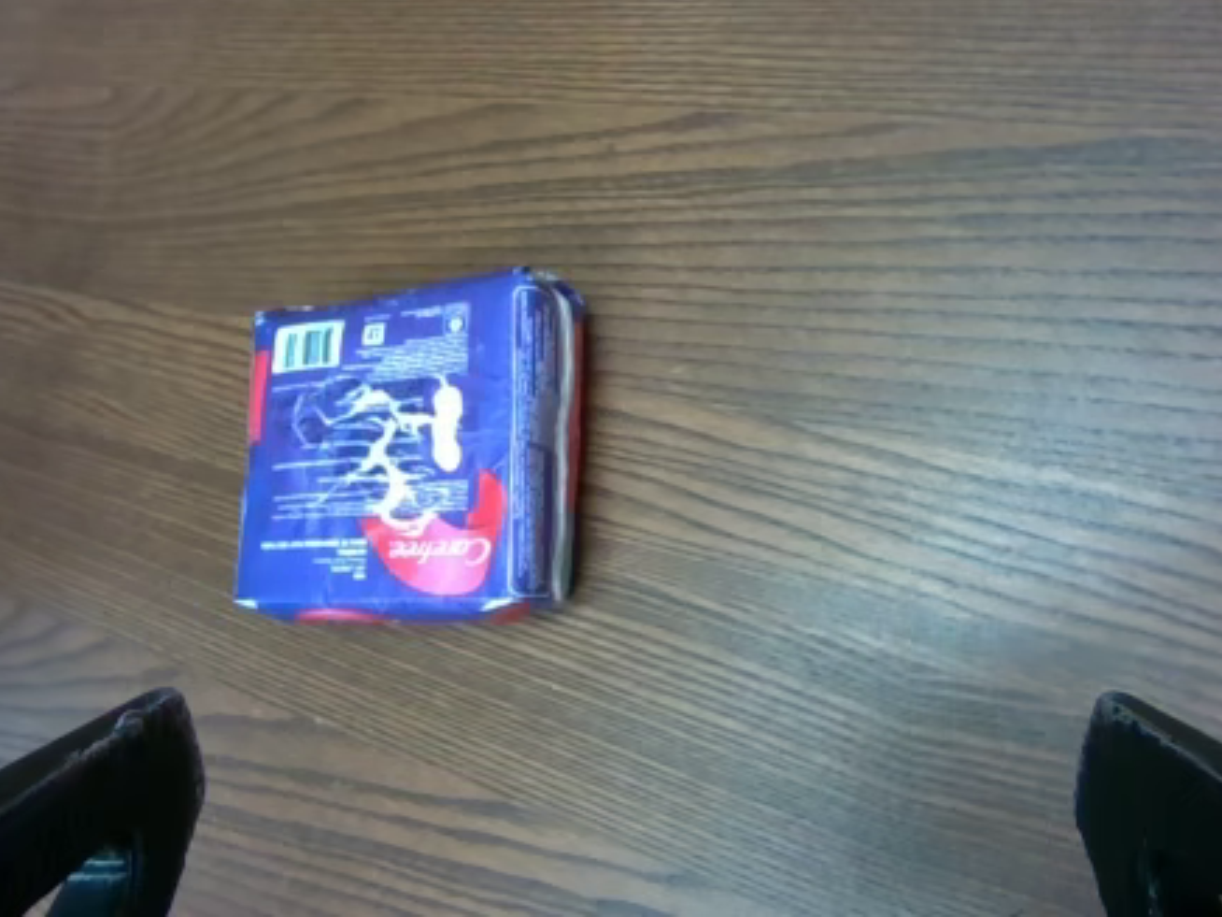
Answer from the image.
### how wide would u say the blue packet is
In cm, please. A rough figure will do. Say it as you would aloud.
Thirteen centimetres.

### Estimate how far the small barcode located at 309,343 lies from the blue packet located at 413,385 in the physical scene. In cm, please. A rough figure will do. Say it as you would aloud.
Five centimetres.

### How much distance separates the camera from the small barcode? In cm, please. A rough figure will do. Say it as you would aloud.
Thirty-five centimetres.

